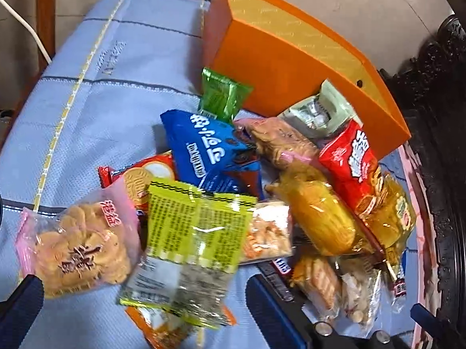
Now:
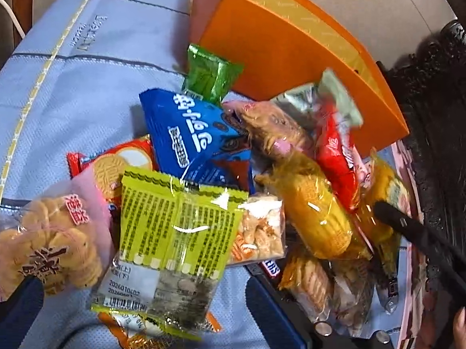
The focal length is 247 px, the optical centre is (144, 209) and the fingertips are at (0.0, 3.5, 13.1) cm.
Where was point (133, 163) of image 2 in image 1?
[158, 174]
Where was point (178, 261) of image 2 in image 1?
[197, 256]
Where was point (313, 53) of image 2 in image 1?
[315, 70]
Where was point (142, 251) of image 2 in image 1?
[166, 248]
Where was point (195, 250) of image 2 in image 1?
[212, 247]
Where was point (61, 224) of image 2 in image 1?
[96, 226]
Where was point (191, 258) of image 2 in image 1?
[209, 254]
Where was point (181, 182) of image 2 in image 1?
[199, 190]
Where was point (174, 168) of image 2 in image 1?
[193, 178]
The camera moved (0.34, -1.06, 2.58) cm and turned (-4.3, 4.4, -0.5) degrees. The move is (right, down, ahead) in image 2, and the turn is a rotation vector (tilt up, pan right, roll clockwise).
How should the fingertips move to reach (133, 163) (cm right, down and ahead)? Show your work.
Match in image 1: (158, 174)
Lens distortion: small
Without the rotation = (158, 174) rotated by (4.3, -4.4, 0.5) degrees = (139, 155)
Disparity in y = 155 - 163 = -8 px, too small to triangulate
Depth by eye ≈ 17.1 cm
Right of the camera = (x - centre x) × depth / focal length = (133 - 144) × 17.1 / 247 = -0.8 cm
Down from the camera = (y - centre y) × depth / focal length = (163 - 209) × 17.1 / 247 = -3.2 cm
From the fingertips = (right, down, depth) - fingertips = (-0.8, -3.2, 17.1) - (0.0, 3.5, 13.1) = (-0.8, -6.7, 4.0) cm
Is that point where the fingertips would close? no
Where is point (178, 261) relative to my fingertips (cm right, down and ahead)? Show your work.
Match in image 1: (197, 256)
Lens distortion: small
Without the rotation = (197, 256) rotated by (4.3, -4.4, 0.5) degrees = (177, 237)
Disparity in y = 237 - 261 = -24 px
Pixels from centre = 237 - 209 = 28 px
Depth = (focal length × move down - pixels from centre × move ahead) / disparity = (247 × (-1.06) - 28 × 2.58) / (-24) = (-261.82 - 72.24) / (-24) = -334.06 / (-24) = 13.9 cm
Right of the camera = (x - centre x) × depth / focal length = (178 - 144) × 13.9 / 247 = 1.9 cm
Down from the camera = (y - centre y) × depth / focal length = (261 - 209) × 13.9 / 247 = 2.9 cm
From the fingertips = (right, down, depth) - fingertips = (1.9, 2.9, 13.9) - (0.0, 3.5, 13.1) = (1.9, -0.6, 0.8) cm
Is that point where the fingertips would close? maybe
